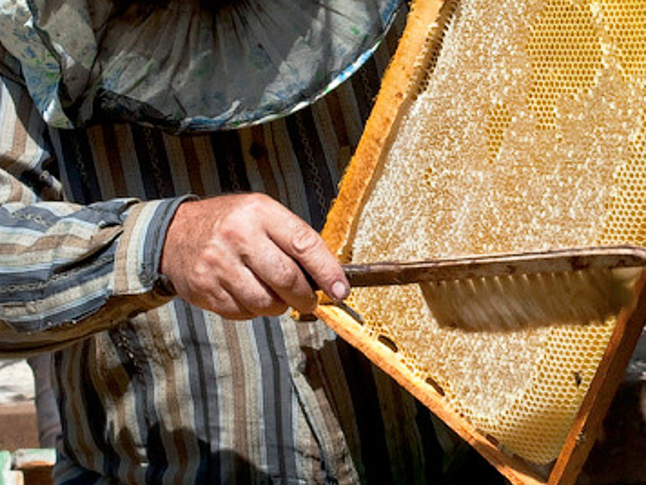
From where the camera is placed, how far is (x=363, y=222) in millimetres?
1578

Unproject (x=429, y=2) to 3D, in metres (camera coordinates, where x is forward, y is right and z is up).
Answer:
(1.58, 0.11, 0.25)

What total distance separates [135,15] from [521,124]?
43 centimetres

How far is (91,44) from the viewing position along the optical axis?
61.7 inches

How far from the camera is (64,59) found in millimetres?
1565

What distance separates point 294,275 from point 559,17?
385 mm

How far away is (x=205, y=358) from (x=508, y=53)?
1.62 ft

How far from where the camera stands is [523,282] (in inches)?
56.8

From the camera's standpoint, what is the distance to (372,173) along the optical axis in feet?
5.11

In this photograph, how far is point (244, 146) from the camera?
174cm

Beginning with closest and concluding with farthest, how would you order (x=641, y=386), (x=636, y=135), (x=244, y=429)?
(x=636, y=135) < (x=244, y=429) < (x=641, y=386)

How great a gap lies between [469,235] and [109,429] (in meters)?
0.51

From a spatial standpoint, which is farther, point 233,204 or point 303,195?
point 303,195

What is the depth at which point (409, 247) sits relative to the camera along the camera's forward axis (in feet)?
5.17

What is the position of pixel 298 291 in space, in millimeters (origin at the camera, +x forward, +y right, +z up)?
(1371, -22, -44)

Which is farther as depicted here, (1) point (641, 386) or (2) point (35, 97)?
(1) point (641, 386)

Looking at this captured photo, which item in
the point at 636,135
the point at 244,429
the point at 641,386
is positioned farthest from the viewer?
the point at 641,386

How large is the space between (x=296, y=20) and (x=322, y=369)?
0.40 metres

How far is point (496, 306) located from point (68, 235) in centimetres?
43

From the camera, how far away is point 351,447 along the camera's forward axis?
174cm

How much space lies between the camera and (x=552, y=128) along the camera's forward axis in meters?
1.49

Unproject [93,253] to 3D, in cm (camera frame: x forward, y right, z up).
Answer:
(148, -22, -1)
